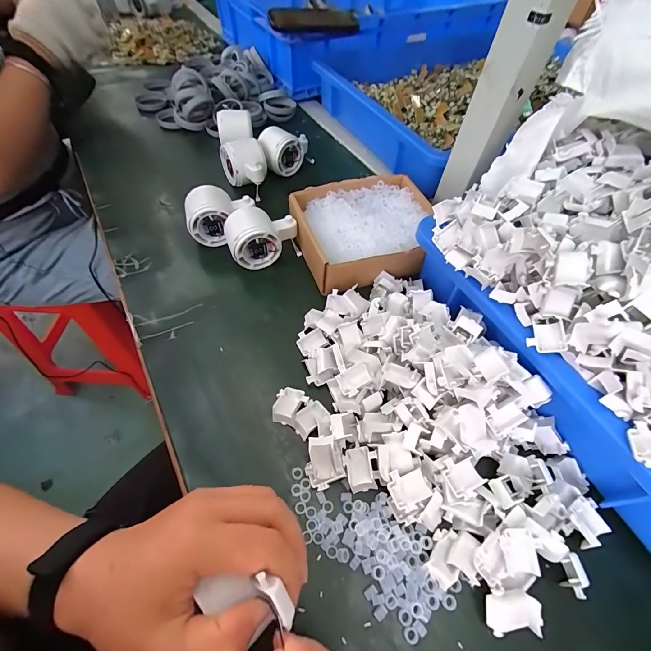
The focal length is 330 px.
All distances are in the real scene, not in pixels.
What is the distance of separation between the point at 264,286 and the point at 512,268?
262 mm

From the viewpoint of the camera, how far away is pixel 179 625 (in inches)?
6.49

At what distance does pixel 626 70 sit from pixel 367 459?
1.171 ft

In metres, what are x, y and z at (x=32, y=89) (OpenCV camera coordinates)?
(-0.416, -0.335, 0.474)

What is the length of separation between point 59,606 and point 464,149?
520 millimetres

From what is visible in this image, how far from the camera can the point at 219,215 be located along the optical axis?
392 millimetres

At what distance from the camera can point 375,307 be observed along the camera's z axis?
14.23 inches

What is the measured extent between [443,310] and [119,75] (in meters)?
0.770

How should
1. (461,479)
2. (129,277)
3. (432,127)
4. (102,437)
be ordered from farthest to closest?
(102,437), (432,127), (129,277), (461,479)

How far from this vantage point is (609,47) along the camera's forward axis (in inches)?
10.31

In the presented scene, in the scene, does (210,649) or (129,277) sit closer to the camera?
(210,649)

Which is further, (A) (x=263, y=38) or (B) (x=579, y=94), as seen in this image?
(A) (x=263, y=38)

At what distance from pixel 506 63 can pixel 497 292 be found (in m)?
0.224

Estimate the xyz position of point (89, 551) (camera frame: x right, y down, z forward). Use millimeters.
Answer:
(-145, 139, 206)

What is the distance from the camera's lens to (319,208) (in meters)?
0.424

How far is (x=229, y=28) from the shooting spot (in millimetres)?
809

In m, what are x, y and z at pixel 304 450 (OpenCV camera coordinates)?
(-0.019, 0.109, 0.293)

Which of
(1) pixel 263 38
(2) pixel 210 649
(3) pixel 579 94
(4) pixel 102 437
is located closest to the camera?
(2) pixel 210 649

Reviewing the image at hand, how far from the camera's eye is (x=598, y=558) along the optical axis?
0.883 ft

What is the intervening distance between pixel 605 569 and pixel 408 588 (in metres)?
0.163

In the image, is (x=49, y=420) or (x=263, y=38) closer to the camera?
(x=263, y=38)

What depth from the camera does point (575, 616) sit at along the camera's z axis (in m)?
0.240

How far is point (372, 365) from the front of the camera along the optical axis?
317 mm
